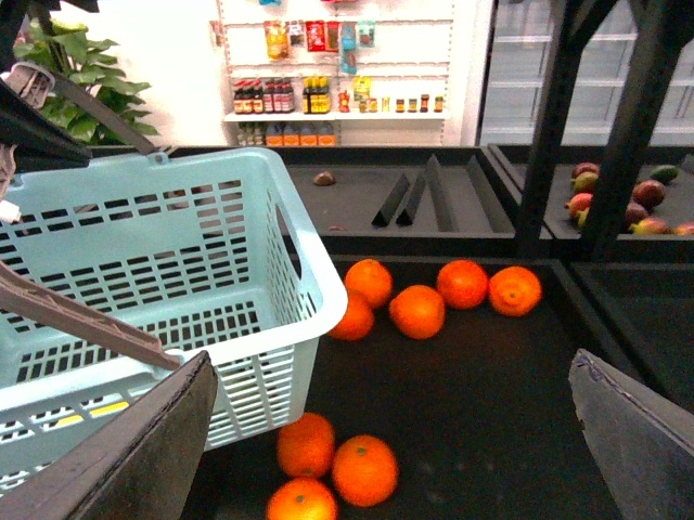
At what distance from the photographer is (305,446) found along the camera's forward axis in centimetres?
45.3

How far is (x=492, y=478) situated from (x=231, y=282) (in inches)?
16.10

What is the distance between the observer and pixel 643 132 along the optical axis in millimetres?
696

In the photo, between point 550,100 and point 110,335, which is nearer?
point 110,335

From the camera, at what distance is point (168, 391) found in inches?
3.23

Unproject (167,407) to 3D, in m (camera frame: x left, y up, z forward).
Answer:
(0.033, -0.026, 0.079)

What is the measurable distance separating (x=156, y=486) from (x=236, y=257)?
1.611ft

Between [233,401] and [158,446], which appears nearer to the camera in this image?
[158,446]

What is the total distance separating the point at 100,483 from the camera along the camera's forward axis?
62mm

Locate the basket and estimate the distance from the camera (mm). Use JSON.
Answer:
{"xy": [316, 272], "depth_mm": 347}

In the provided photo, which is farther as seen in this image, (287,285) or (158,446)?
(287,285)

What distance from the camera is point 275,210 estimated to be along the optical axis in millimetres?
463

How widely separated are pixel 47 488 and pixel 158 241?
0.48 metres

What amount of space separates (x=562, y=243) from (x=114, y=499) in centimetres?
93.2

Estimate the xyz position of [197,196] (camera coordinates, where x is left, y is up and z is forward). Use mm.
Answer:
(170, 78, 489)

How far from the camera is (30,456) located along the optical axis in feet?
0.97

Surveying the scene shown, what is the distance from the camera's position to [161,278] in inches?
20.94

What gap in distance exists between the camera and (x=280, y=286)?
1.593ft
